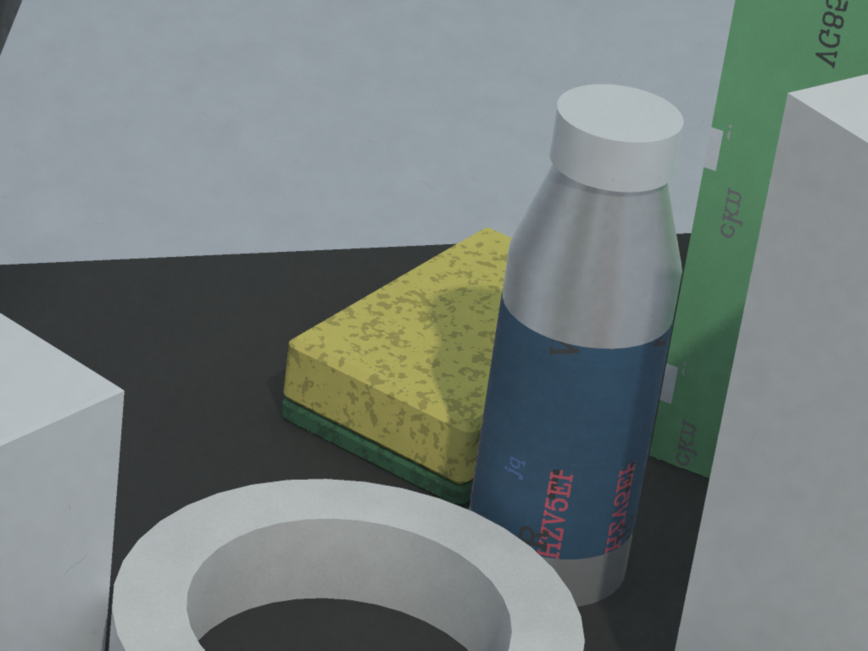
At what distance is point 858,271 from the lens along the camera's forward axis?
58.1 centimetres

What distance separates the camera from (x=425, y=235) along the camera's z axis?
2.277 meters

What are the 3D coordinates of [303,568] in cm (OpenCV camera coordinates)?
(-3.2, 6.0, 69.7)

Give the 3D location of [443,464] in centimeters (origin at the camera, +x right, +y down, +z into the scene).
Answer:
(0.3, 3.6, 74.2)

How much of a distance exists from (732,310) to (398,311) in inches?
3.70

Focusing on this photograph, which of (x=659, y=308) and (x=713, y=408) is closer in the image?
(x=659, y=308)

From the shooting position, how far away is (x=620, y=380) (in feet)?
2.229

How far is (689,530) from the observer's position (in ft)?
2.457

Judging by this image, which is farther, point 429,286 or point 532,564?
point 429,286

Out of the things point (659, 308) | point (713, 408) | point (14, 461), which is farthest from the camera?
point (713, 408)

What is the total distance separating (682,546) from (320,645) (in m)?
0.109

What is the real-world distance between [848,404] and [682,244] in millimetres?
296

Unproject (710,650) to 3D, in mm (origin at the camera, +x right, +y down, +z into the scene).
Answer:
(63, 74, 648)

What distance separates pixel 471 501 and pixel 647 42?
1.966 m

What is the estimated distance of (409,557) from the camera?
2.278ft

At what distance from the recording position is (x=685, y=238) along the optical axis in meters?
0.889

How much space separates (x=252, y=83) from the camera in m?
2.477

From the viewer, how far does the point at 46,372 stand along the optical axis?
62.7 centimetres

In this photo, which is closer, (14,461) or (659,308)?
(14,461)

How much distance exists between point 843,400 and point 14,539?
7.15 inches

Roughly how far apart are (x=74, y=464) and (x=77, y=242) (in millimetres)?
1592

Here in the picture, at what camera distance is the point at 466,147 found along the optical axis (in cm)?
241.9

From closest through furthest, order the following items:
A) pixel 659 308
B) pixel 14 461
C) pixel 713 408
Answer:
pixel 14 461 < pixel 659 308 < pixel 713 408
